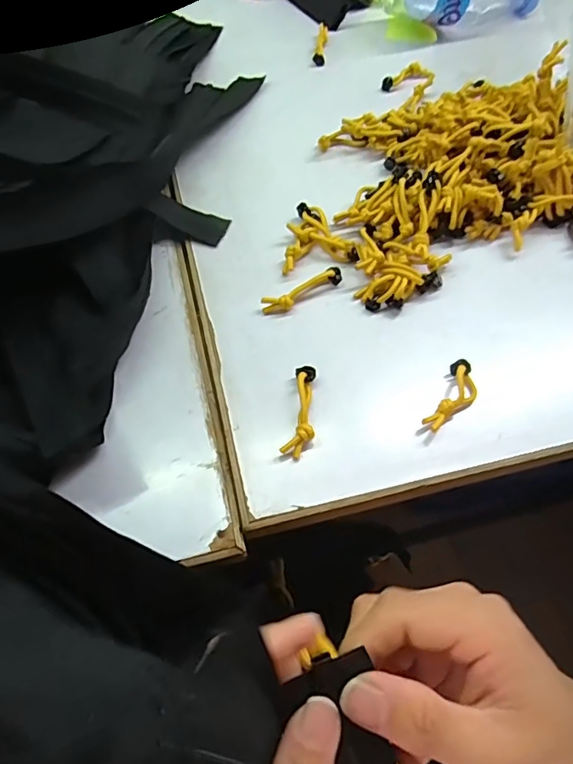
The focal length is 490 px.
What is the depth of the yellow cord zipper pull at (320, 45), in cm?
54.1
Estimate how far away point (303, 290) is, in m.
0.354
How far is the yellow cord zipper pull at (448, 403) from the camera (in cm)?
31.4
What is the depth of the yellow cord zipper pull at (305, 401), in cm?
30.7
